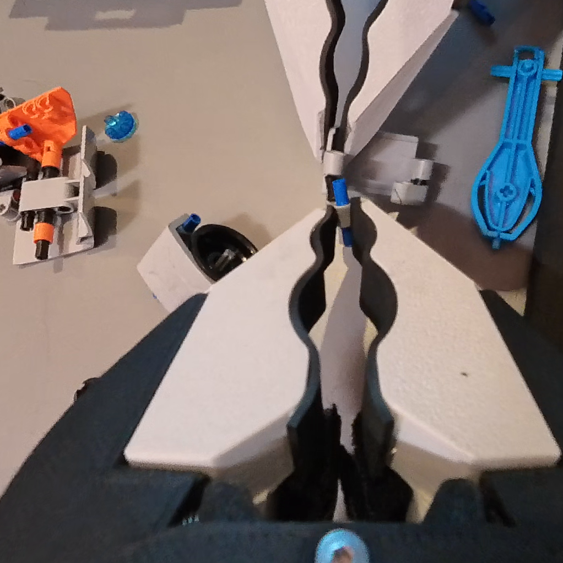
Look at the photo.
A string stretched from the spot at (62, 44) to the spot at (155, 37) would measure 60 mm.
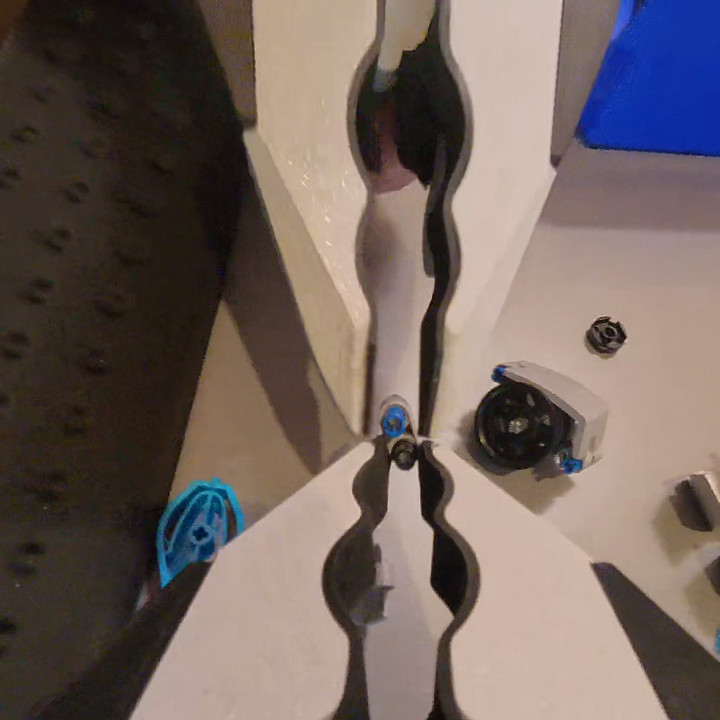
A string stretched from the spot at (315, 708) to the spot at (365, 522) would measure 38 mm.
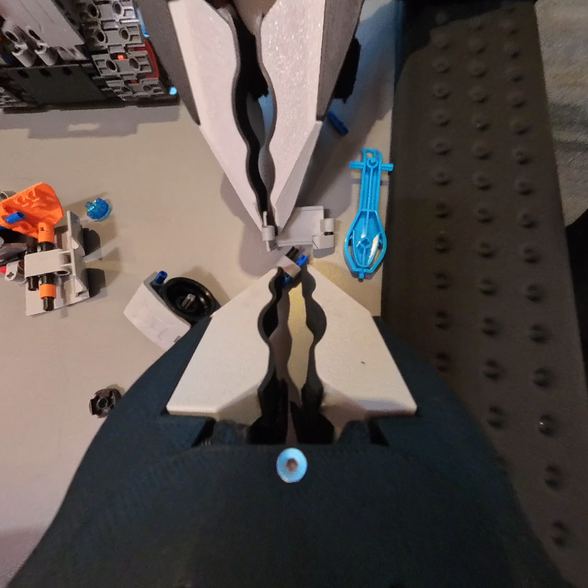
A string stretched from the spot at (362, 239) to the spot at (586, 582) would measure 180 mm.
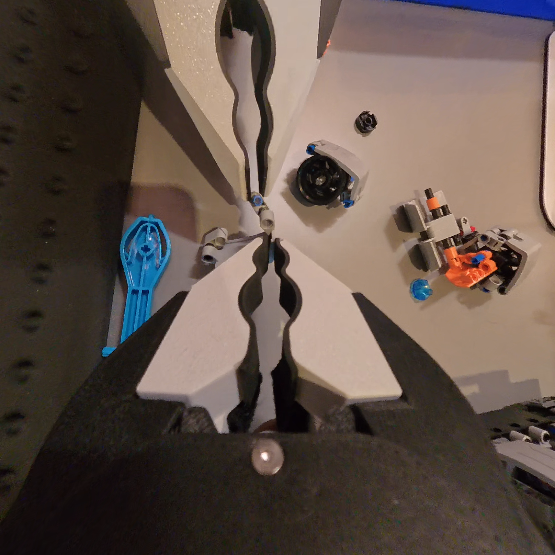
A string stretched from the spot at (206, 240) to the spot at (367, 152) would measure 144 mm.
